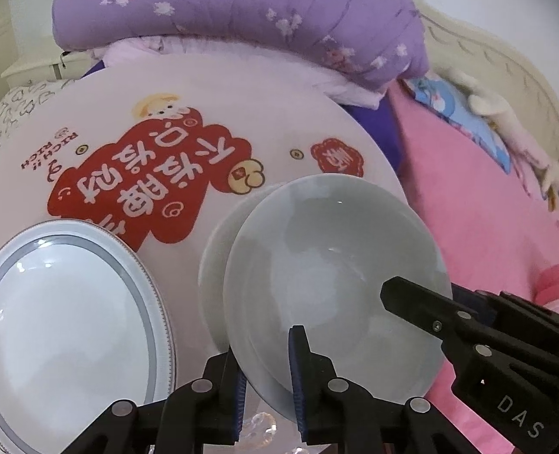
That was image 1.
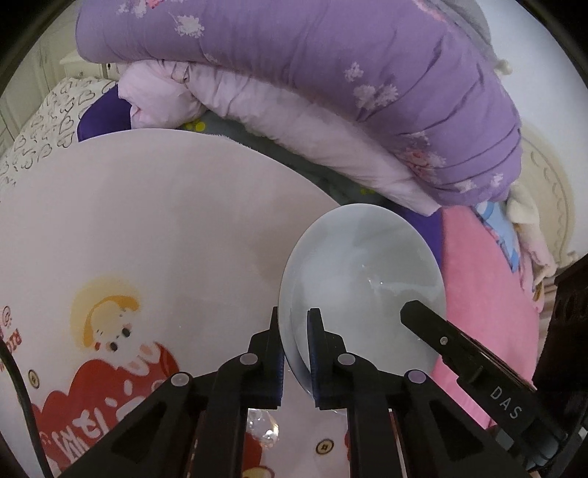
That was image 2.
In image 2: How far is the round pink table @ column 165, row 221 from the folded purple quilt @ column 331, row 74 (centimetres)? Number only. 21.2
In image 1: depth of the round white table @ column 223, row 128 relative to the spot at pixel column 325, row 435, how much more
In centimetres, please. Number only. 25.2
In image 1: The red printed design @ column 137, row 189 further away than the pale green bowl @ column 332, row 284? Yes.
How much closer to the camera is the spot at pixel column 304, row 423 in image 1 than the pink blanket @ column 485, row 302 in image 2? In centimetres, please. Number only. 41.5
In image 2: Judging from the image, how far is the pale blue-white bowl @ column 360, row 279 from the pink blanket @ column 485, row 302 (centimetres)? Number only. 59.0
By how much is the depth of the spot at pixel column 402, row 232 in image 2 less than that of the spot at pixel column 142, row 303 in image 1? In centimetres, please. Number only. 3.0
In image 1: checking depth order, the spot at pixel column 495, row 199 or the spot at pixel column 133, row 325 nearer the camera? spot at pixel column 133, row 325
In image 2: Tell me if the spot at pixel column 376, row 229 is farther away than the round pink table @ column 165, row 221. No.
